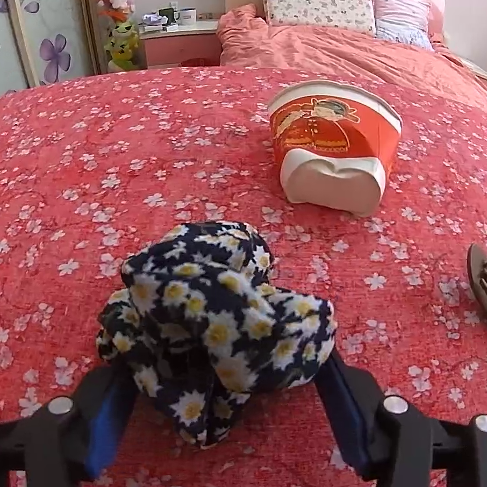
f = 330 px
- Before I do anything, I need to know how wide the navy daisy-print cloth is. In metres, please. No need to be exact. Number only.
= 0.06
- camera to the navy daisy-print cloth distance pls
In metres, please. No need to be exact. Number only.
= 0.08
